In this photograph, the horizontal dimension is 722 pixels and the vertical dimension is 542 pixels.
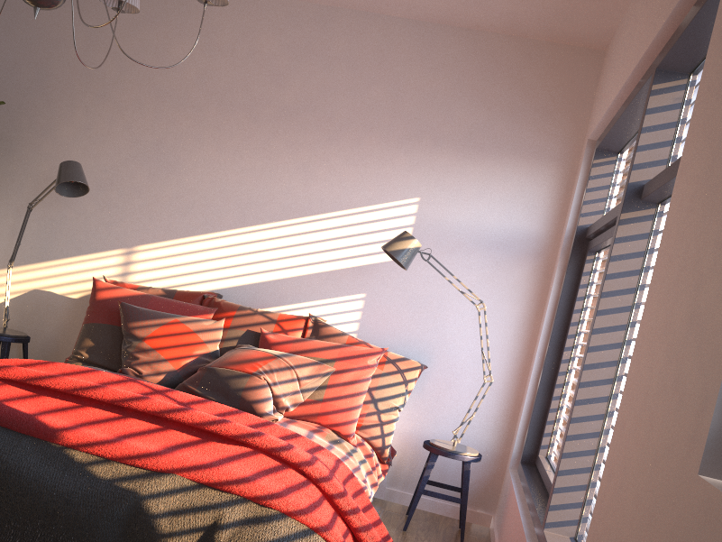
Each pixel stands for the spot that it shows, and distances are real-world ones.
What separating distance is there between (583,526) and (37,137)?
4.23m

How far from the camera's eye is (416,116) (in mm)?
4984

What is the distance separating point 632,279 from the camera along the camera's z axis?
309 cm

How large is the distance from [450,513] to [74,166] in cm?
304

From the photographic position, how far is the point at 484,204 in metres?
4.90

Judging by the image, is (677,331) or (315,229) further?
(315,229)

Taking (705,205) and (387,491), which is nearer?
(705,205)

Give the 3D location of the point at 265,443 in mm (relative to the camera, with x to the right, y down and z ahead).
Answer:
(-361, 651, 2969)

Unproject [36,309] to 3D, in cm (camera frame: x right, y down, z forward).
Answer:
(-217, 26, 526)

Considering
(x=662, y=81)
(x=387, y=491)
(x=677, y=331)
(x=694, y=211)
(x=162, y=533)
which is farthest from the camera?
(x=387, y=491)

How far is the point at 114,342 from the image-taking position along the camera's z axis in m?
4.39

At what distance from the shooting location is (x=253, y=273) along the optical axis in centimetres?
507

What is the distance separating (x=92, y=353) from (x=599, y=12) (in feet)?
10.7

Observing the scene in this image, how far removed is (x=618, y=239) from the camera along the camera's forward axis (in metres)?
3.11

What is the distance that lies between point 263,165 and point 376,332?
1272mm

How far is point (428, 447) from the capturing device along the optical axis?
4.36 metres

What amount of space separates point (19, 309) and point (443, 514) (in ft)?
10.2

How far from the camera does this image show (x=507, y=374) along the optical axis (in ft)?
15.8

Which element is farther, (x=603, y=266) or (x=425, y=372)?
(x=425, y=372)

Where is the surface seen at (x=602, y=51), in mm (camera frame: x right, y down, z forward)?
(1411, -1273, 4856)

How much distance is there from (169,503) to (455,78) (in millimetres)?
3244

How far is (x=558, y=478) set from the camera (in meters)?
3.08

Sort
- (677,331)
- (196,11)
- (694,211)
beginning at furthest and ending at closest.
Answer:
(196,11)
(694,211)
(677,331)
